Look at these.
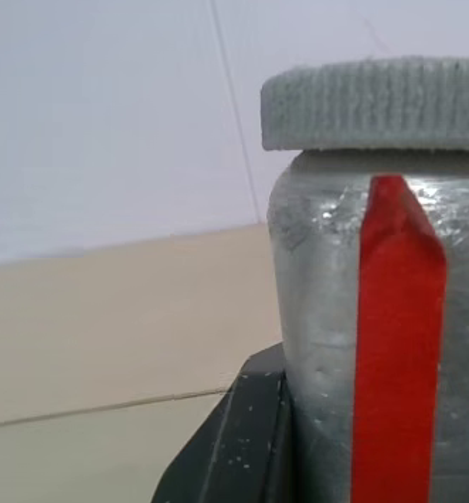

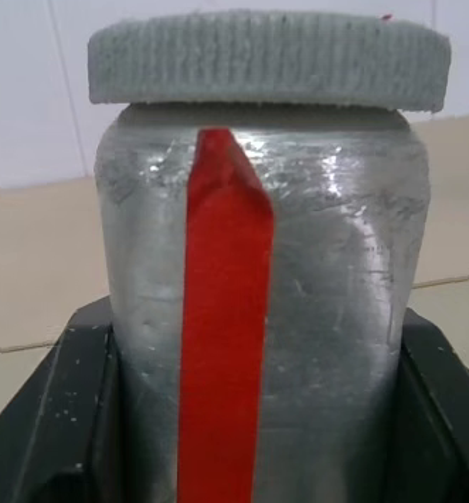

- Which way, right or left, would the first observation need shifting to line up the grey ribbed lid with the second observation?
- Left
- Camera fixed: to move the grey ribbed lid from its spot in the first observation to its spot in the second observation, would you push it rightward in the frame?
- No
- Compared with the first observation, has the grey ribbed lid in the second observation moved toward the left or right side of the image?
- Left
